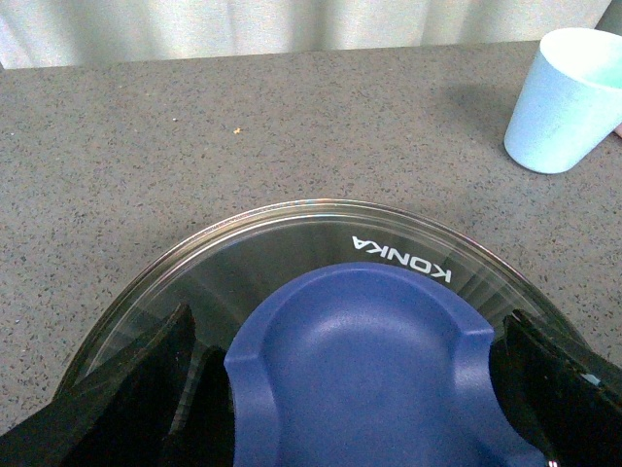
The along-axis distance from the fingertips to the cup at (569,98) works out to 18 cm.
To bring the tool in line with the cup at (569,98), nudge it right.
